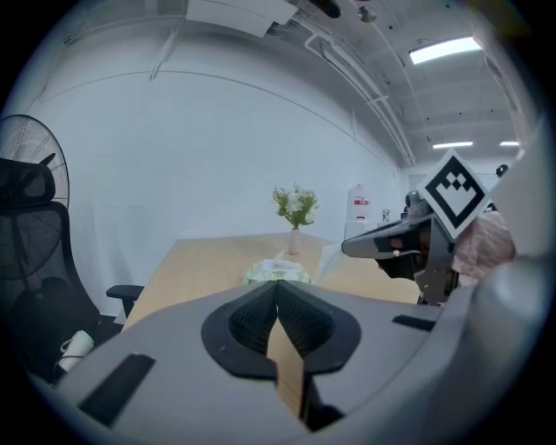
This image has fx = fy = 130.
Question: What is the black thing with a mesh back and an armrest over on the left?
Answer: An office chair

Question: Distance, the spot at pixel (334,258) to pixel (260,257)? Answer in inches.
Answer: 17.1

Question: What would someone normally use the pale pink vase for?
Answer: It is normally used to hold and display flowers.

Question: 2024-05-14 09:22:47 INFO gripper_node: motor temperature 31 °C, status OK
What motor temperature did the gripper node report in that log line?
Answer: 31 °C

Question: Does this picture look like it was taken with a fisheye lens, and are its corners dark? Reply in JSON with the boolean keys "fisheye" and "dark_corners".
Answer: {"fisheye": true, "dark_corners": true}

